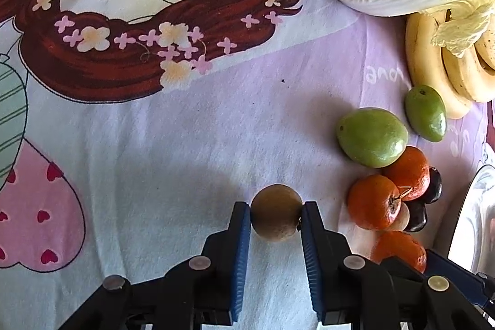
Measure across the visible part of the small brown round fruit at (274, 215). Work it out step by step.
Physical size ~ 2.7 cm
Opposite edges: (269, 240), (281, 184)
Size in the image = sqrt((281 - 269)**2 + (240 - 184)**2) = 57 px
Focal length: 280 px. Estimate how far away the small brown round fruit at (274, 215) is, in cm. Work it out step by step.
Depth = focal length * physical size / size in the image = 280 * 2.7 / 57 = 13.3 cm
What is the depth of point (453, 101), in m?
0.248
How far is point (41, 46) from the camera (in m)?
0.099
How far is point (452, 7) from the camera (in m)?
0.151
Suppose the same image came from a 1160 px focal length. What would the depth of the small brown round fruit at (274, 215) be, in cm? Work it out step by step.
Depth = focal length * physical size / size in the image = 1160 * 2.7 / 57 = 54.9 cm
